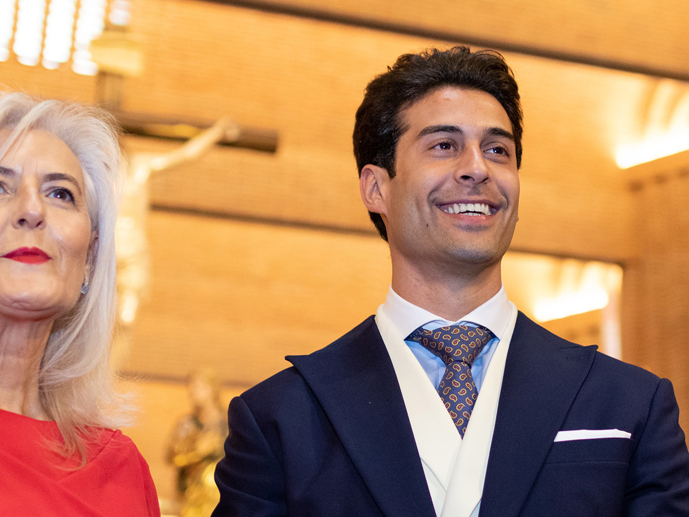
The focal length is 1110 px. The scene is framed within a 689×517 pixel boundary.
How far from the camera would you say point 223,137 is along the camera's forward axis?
8922mm

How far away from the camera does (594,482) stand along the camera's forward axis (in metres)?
2.08

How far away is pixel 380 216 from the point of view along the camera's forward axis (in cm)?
276

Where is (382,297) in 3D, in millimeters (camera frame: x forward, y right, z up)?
(15497, 531, -545)

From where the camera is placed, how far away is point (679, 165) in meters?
12.8

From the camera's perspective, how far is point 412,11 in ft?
29.2

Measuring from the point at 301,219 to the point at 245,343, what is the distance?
392cm

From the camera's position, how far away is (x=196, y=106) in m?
11.4

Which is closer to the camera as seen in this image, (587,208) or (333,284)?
(587,208)

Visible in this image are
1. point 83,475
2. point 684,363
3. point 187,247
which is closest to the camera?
point 83,475

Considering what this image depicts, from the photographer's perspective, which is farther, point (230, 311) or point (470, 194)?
point (230, 311)

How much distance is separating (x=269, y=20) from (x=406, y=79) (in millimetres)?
9013

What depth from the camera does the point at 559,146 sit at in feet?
41.2

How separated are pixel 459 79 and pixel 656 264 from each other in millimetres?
11209

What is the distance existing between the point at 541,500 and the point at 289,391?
0.55m

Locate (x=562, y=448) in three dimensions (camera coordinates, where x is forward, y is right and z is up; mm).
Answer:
(2135, 420, -367)

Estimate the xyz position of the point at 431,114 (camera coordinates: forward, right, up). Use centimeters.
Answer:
(251, 20, 33)

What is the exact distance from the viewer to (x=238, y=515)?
2143 mm

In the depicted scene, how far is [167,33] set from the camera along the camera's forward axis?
37.4 ft

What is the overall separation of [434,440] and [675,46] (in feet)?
27.7

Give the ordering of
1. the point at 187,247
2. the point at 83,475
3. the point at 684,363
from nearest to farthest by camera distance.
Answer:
the point at 83,475, the point at 684,363, the point at 187,247

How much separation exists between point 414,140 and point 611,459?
2.75ft
